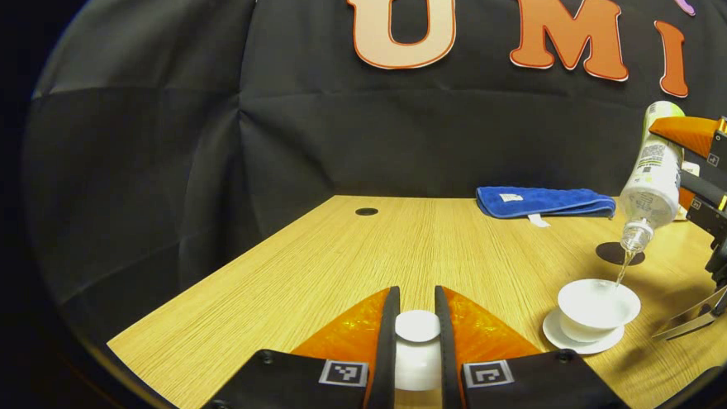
Q1. Out of the point at (431,198) and the point at (500,301), which one is the farther away? Tell me briefly.
A1. The point at (431,198) is the farther one.

Q2. How far is the point at (384,11) from where the picture was taken? Tell me briefly.
A2. Roughly 49.0 cm from the viewpoint.

Q3. Work out how far the point at (288,27) is from the camera's viewpoint. Tell me briefly.
A3. Around 54.8 cm.

Q4. Can you tell how far the point at (242,334) is from the camera? Tell me briefly.
A4. The depth is 23.4 cm.

Q5. What's the depth of the point at (349,55) in this frame? Tell me briefly.
A5. I'd say 56.6 cm.

Q6. Range to the point at (413,220)? Tell me briefly.
A6. Looks like 56.7 cm.

Q7. Checking: how far is the point at (242,334) from the point at (431,198)? Tell me briefly.
A7. Around 59.6 cm, point to point.

